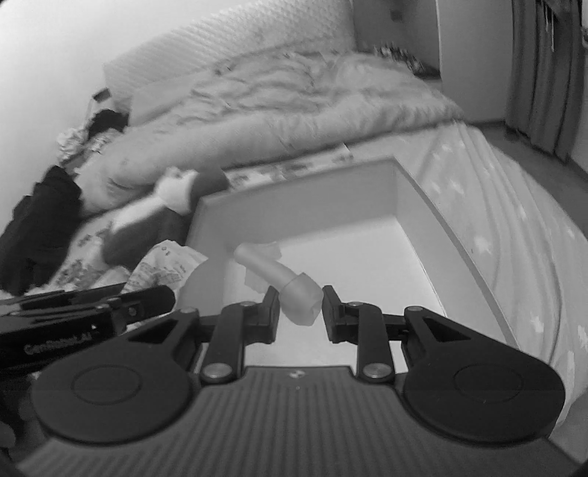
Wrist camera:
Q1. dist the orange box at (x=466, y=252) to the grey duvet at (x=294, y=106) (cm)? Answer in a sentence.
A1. The distance is about 69.0 cm.

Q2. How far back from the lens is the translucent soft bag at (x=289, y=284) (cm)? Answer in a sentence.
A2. I'd say 13.6 cm.

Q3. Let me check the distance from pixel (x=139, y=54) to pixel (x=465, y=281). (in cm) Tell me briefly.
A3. Around 214.8 cm.

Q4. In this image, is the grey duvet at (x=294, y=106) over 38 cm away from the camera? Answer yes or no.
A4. Yes

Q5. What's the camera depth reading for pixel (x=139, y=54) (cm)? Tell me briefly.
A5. 139.1 cm from the camera.

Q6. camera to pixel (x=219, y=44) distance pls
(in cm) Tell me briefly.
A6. 147.5 cm.

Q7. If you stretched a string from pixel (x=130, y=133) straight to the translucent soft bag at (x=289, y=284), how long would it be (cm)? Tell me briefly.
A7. Straight line: 152.5 cm.

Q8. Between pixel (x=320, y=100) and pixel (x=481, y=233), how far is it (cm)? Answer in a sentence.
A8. The distance is about 61.8 cm.

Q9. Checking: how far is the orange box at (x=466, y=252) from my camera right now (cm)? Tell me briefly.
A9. 22.9 cm, roughly.

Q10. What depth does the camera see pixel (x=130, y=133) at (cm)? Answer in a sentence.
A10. It's roughly 122.9 cm from the lens.

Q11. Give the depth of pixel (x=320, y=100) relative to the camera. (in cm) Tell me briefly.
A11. About 78.8 cm.

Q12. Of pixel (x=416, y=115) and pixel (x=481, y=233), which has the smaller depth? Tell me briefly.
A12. Closer: pixel (x=481, y=233)

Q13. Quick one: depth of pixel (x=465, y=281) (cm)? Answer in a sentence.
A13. Pixel (x=465, y=281) sits about 24.0 cm away.

